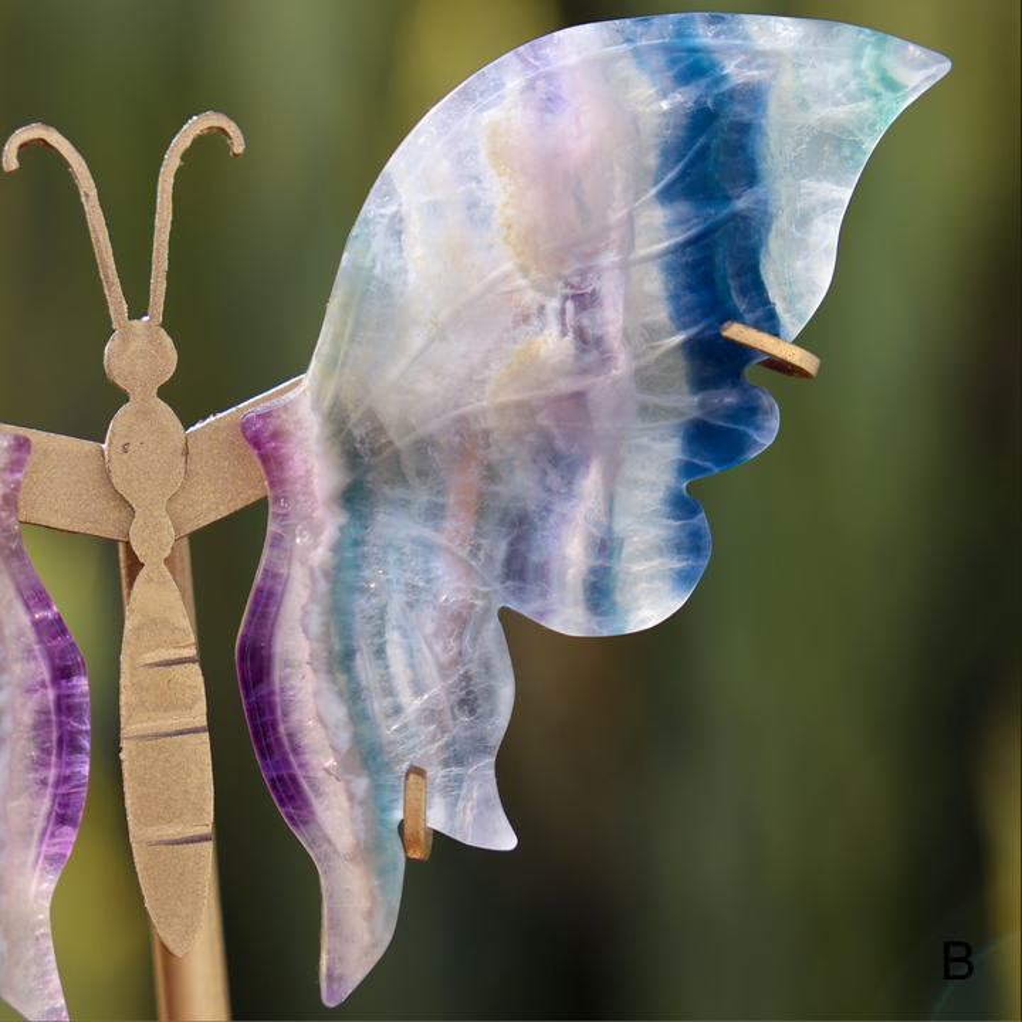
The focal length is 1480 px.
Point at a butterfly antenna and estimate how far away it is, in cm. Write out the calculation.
Location: (166, 193)
Edges: (149, 318), (209, 111)
Apparent size = √((209 - 149)² + (318 - 111)²) = 216 px
Actual size ≈ 2.0 cm
Distance from the camera = focal length · actual size / apparent size = 1480 · 2.0 / 216 = 13.7 cm
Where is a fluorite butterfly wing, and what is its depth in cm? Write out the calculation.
Location: (530, 405)
Edges: (324, 994), (750, 22)
Apparent size = √((750 - 324)² + (994 - 22)²) = 1061 px
Actual size ≈ 9.8 cm
Distance from the camera = focal length · actual size / apparent size = 1480 · 9.8 / 1061 = 13.7 cm
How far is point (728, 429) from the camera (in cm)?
13.7
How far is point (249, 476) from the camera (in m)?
0.138
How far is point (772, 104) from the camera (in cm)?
13.3
